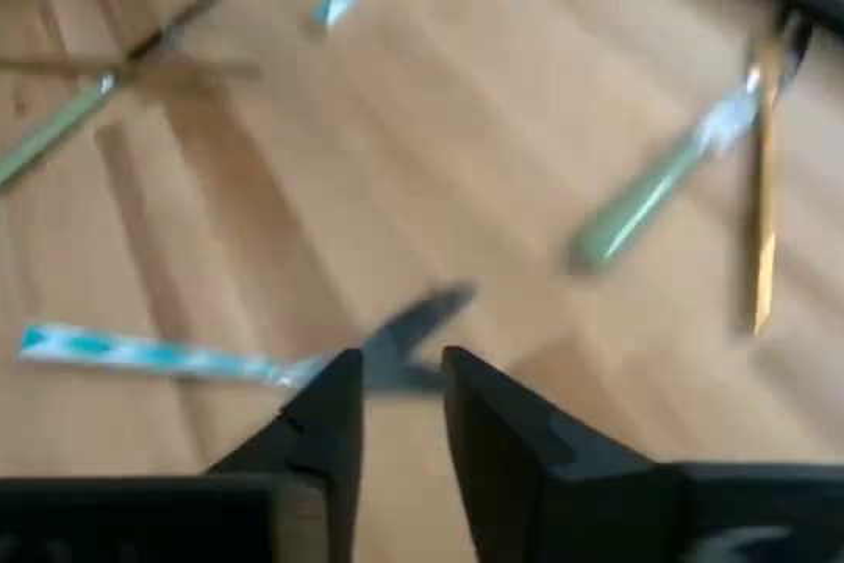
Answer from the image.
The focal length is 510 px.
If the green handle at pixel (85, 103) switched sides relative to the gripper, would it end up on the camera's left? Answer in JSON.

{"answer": "no"}

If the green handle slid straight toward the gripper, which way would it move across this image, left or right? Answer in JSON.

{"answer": "right"}

